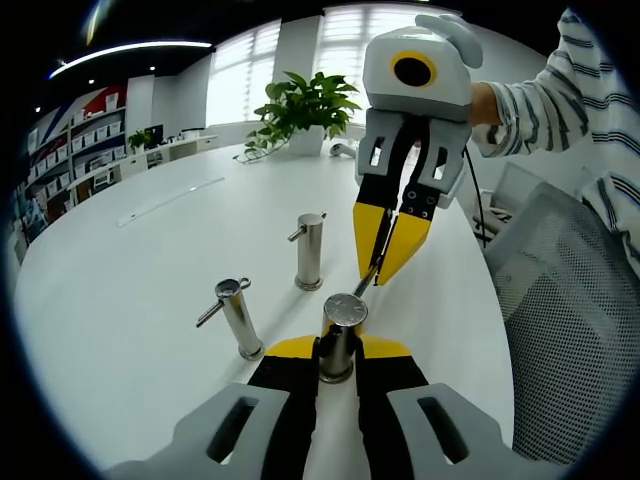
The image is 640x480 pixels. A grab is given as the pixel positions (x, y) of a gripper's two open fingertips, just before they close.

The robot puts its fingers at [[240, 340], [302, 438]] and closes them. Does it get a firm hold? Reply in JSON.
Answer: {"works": false, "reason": "finger_hits_object"}

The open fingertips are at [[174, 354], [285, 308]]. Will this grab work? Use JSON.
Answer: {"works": true}

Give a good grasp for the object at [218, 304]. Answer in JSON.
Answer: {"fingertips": [[215, 321], [263, 329]]}

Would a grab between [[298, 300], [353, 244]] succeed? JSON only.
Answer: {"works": false, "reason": "slips"}

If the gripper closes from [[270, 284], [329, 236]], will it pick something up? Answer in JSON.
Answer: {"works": true}

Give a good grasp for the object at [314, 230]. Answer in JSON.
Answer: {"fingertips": [[288, 242], [323, 267]]}

